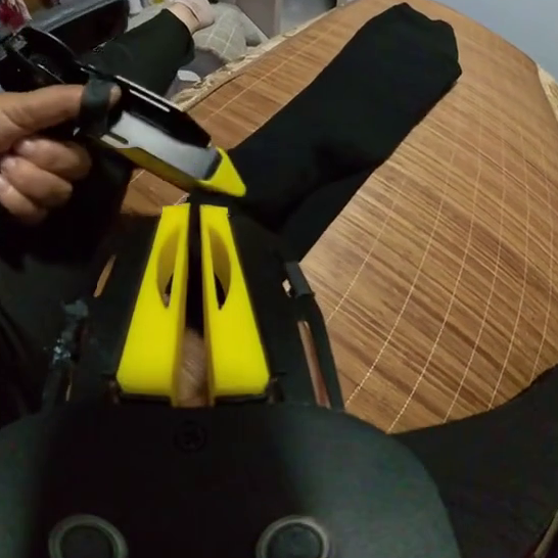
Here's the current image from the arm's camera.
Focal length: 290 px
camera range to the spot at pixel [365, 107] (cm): 44.0
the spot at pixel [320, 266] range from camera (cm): 35.8
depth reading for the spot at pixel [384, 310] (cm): 35.5
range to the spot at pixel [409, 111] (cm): 47.8
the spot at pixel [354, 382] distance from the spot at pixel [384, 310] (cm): 9.4
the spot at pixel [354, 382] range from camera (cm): 32.0
